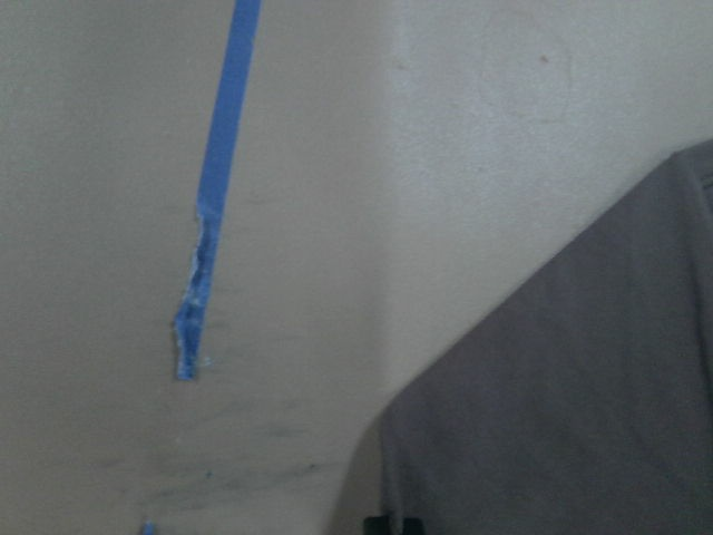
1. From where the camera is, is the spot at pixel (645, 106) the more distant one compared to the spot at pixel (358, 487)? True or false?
true
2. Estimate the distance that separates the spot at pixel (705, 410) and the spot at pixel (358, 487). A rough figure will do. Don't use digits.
thirteen centimetres
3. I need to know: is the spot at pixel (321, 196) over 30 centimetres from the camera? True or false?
false
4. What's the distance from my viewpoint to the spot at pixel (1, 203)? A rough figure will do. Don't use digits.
eighteen centimetres
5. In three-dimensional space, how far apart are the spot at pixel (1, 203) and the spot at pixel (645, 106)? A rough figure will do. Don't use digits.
twenty-five centimetres
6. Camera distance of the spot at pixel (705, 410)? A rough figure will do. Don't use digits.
nineteen centimetres
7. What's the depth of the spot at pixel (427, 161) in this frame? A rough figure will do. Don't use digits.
twenty centimetres
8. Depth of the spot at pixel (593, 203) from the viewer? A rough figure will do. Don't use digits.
twenty centimetres
